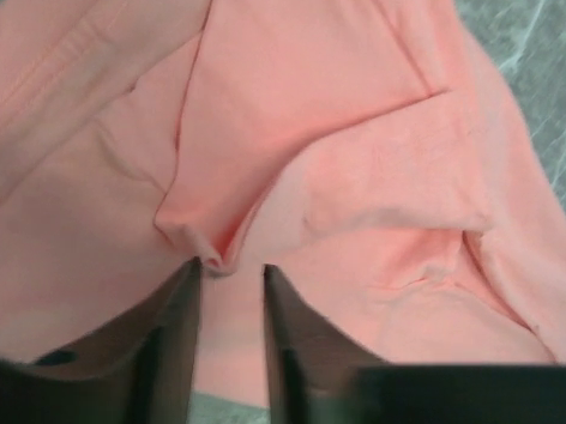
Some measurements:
Input: What left-right shift would put the TCP in line with the pink cloth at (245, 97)? Use a full sentence.
Output: The lateral shift required before the jaws line up with the pink cloth is 0.1 inches right.
Input: would 7 inches of forward travel leave the gripper short of the pink cloth
Output: nope
